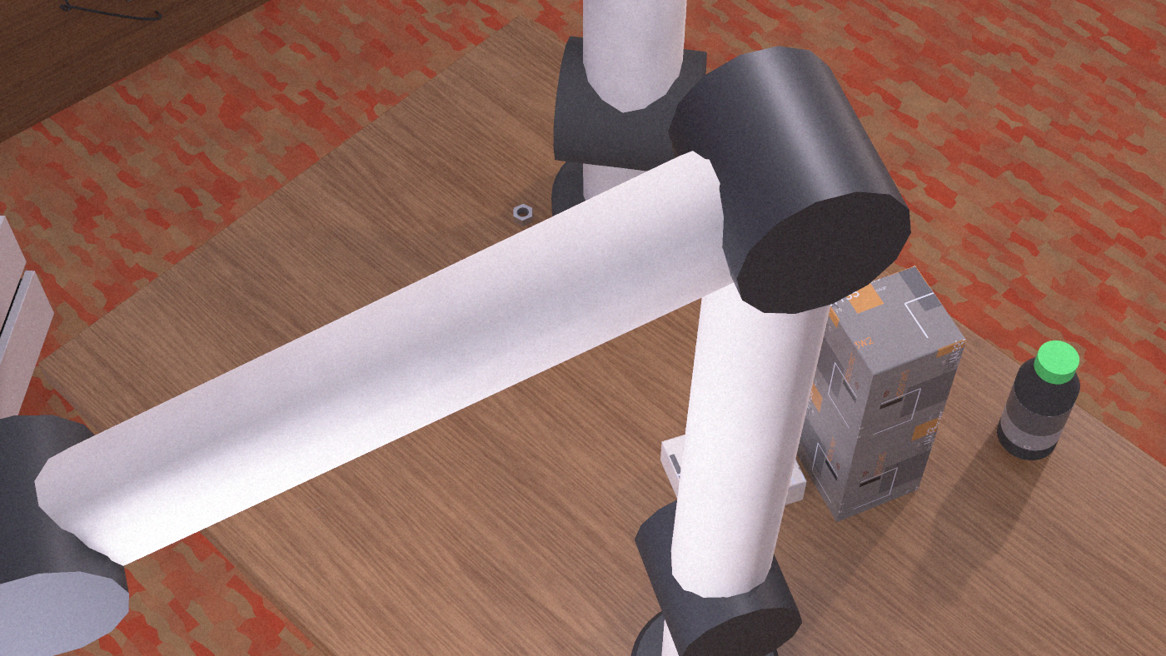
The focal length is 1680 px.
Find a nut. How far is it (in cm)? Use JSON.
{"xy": [522, 219], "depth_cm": 143.1}
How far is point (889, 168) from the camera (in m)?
2.426
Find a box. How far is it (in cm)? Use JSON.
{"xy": [879, 393], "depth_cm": 112.9}
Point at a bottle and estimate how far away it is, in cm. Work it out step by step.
Position in the image: (1040, 402)
Edges: (1012, 387), (1070, 412)
Size in pixels = sqrt((1070 - 1012)^2 + (412 - 387)^2) = 63 px
Physical size ≈ 4.6 cm
Depth = focal length * physical size / size in pixels = 1680 * 4.6 / 63 = 122.7 cm
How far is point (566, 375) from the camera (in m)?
1.349
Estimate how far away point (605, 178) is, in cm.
134.8
